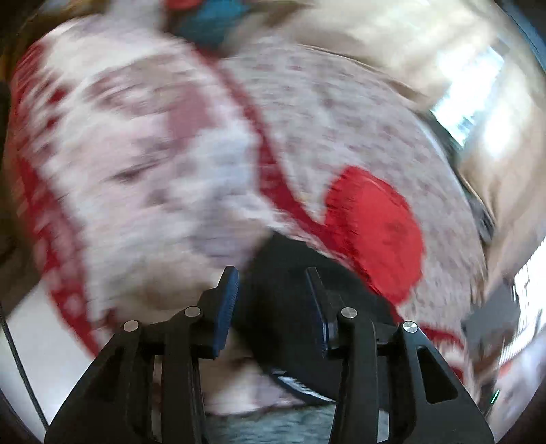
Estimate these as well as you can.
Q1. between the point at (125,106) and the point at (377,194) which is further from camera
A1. It's the point at (377,194).

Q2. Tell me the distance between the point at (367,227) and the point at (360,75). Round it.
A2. 56 cm

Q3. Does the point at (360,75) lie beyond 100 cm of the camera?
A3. no

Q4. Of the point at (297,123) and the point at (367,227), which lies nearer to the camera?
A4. The point at (367,227), I think.

